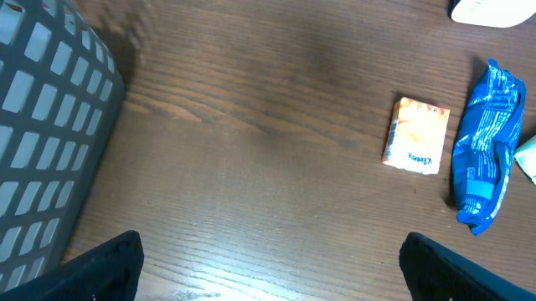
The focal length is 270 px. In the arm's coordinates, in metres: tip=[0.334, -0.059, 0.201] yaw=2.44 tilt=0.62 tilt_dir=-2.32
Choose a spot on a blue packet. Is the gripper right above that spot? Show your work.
Blue packet: at (488, 134)
Spot straight below the gripper: (262, 213)
Error right in the picture ≈ 0.250 m
Error up in the picture ≈ 0.088 m
Picture right, in the arm's axes = (cos(yaw), sin(yaw)) = (cos(2.44), sin(2.44)) = (-0.764, 0.645)
Picture up, in the arm's axes = (-sin(yaw), cos(yaw)) = (-0.645, -0.764)
Move = error right × picture right + error up × picture up = 0.250 × (-0.764, 0.645) + 0.088 × (-0.645, -0.764) = (-0.248, 0.094) m
Goal = tip + move = (0.334, -0.059) + (-0.248, 0.094) = (0.086, 0.035) m
Length of the move = √((-0.248)² + 0.094²) = 0.265 m
Lined up (within 0.02 m)? 0.265 ≥ 0.02, so no
